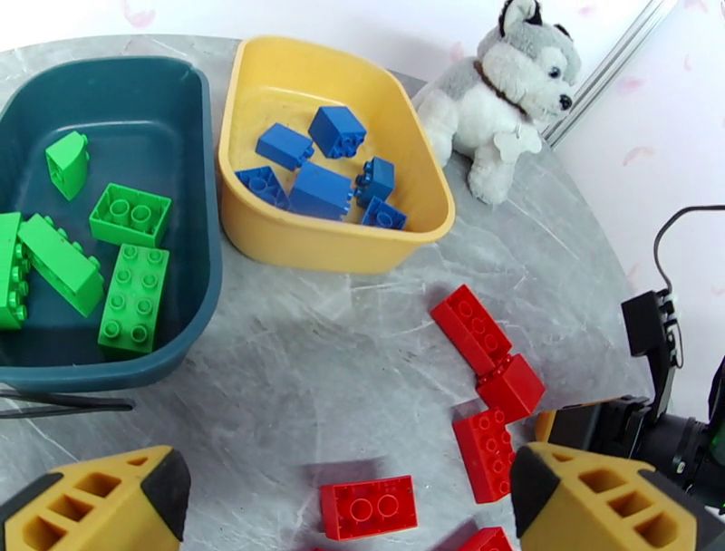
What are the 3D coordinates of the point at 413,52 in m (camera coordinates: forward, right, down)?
(0.484, 0.091, -0.346)

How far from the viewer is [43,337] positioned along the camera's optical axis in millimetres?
159

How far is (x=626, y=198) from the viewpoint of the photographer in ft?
1.817

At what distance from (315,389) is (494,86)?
1.050 feet

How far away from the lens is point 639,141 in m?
0.511

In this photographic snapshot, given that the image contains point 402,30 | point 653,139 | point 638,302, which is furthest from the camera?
point 653,139

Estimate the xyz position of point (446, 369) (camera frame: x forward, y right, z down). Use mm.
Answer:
(268, 68, 62)

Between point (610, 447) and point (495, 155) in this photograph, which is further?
point (495, 155)

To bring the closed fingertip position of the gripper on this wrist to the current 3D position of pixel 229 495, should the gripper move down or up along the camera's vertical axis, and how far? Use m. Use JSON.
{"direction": "down", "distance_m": 0.063}

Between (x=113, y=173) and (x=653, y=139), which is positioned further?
(x=653, y=139)

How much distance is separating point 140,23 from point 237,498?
510 millimetres

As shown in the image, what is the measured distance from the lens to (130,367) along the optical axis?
0.124 metres

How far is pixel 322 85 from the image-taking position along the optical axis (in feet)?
1.178

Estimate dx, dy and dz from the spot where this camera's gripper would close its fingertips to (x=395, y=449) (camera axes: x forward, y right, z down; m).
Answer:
(0.131, 0.024, 0.055)

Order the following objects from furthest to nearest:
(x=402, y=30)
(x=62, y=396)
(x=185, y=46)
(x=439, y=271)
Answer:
(x=402, y=30), (x=185, y=46), (x=439, y=271), (x=62, y=396)

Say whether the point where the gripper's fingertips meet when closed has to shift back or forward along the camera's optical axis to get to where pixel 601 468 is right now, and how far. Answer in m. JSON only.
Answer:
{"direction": "back", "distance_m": 0.023}

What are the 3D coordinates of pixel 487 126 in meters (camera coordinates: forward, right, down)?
(0.347, 0.137, -0.161)

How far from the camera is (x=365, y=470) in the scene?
20.6 cm

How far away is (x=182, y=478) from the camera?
8.7 centimetres

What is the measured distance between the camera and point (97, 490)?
2.57 inches

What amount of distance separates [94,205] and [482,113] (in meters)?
0.353

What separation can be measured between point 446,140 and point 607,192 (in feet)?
1.458

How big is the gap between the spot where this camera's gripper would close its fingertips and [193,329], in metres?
0.090

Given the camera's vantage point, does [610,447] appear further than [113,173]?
No

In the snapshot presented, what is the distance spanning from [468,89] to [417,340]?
9.96 inches

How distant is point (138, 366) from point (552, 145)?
826mm

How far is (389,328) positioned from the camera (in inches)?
10.46
